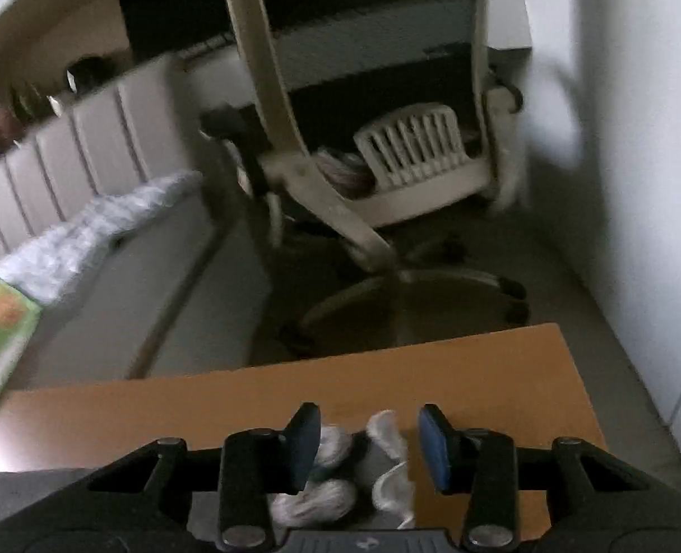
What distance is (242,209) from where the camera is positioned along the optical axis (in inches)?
50.91

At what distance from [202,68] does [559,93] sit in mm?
929

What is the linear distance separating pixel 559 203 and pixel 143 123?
3.842 ft

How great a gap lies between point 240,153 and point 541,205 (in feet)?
3.190

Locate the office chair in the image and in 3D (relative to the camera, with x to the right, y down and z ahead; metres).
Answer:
[380,120], at (0.062, -0.258, 0.651)

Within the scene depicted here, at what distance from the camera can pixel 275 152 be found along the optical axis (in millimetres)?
627

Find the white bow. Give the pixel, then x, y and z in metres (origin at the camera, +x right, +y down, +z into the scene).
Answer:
(331,498), at (-0.005, 0.093, 0.158)

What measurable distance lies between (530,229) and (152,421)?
1.317 meters

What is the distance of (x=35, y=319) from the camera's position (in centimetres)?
45.5

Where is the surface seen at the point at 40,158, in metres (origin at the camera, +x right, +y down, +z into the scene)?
(-0.975, -0.405, 1.060)

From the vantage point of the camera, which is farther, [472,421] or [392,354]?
[392,354]

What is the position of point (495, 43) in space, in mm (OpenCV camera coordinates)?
(393, -627, 927)

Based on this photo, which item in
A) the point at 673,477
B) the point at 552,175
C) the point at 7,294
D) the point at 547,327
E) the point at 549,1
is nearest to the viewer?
the point at 547,327

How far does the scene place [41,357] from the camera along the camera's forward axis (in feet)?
1.460

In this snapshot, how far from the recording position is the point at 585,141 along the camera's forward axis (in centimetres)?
78.4

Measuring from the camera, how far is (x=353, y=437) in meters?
0.188

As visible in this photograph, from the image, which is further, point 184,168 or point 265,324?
point 265,324

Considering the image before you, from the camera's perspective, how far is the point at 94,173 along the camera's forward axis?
3.548 ft

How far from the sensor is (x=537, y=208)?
124.0 centimetres
